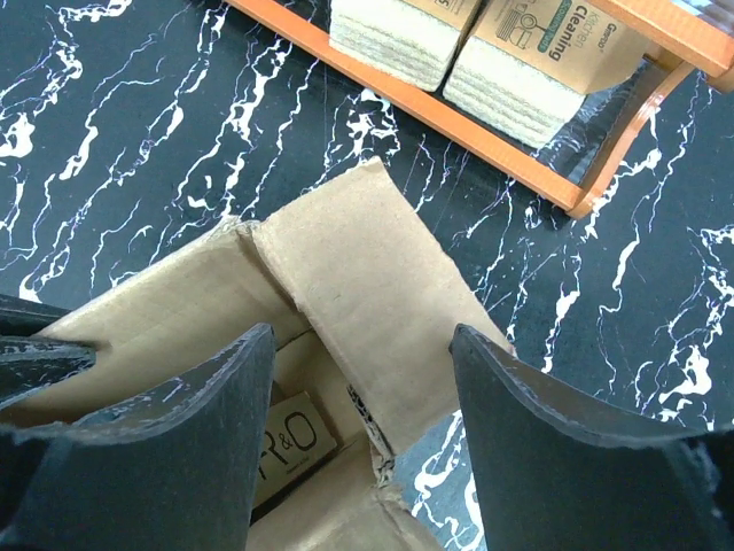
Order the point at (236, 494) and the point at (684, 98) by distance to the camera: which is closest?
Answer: the point at (236, 494)
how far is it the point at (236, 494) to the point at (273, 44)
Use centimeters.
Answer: 40.7 centimeters
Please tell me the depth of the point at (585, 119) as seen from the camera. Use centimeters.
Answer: 40.7 centimeters
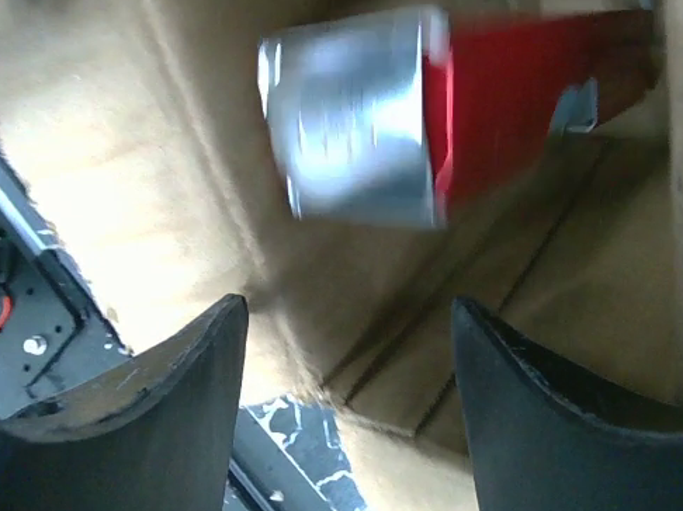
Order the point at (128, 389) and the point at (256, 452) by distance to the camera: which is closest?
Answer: the point at (128, 389)
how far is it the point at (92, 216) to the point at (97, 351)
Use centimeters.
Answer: 29.5 centimeters
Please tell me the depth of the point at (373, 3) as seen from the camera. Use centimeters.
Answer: 16.3 centimeters
